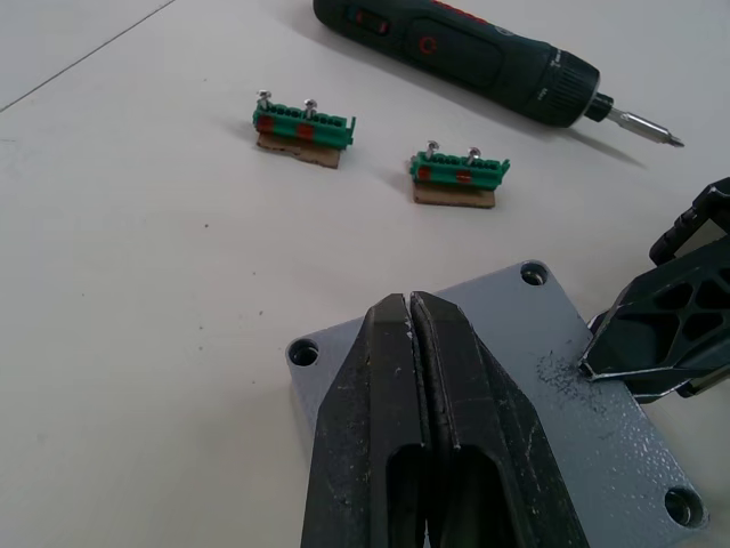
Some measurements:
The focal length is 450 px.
Relative to the camera, the lid at (549, 376) sits at a depth of 112 mm.
Relative to the camera, the spot at (216, 363) sits at a depth of 167 mm.
The vector from the lid at (549, 376) to the spot at (448, 129) has a length of 178 mm.
Measured from the camera, the closer of the spot at (3, 308) and the spot at (493, 185) is the spot at (3, 308).
Looking through the camera, the spot at (631, 530) is about 98 mm away.
The z-distance from the camera to the spot at (448, 129) is 255 mm.
The scene depth at the spot at (294, 217) is 208 mm.
The camera is separated from the spot at (633, 283) by 122 mm.
